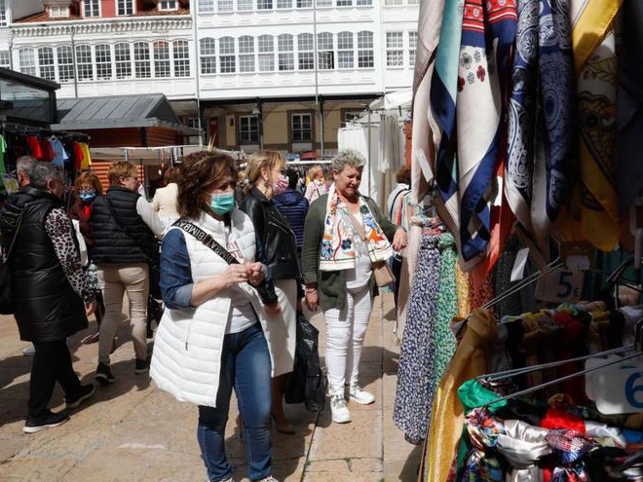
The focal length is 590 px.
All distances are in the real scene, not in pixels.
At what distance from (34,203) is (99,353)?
1.57 m

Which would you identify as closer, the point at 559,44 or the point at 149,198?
the point at 559,44

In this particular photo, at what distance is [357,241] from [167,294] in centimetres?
164

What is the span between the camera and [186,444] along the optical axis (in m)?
4.00

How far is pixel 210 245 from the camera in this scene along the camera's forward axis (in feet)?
9.64

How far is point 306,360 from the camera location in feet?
13.0

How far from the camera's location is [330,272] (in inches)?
163

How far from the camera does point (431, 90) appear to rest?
1362mm

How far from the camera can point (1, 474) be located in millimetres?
3747

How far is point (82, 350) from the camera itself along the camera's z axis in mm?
6266

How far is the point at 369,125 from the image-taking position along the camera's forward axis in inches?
426

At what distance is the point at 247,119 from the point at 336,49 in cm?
885

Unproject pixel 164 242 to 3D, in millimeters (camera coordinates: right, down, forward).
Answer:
(-776, 10, 2947)

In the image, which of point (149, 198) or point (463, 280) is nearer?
point (463, 280)

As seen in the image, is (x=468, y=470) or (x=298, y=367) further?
(x=298, y=367)

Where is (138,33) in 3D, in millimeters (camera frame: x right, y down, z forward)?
(-10646, -12129, 34902)

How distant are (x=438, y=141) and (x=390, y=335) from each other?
17.0ft

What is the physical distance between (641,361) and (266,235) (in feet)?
8.02

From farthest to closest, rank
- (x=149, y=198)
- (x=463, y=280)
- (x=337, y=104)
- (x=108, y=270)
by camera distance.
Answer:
(x=337, y=104) → (x=149, y=198) → (x=108, y=270) → (x=463, y=280)

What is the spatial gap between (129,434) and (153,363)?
4.64 feet

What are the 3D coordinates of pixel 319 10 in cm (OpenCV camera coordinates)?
(-13, -1315, 3341)

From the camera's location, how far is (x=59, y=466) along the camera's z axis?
3804mm

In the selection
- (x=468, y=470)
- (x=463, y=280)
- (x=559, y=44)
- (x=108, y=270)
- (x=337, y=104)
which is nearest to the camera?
(x=559, y=44)
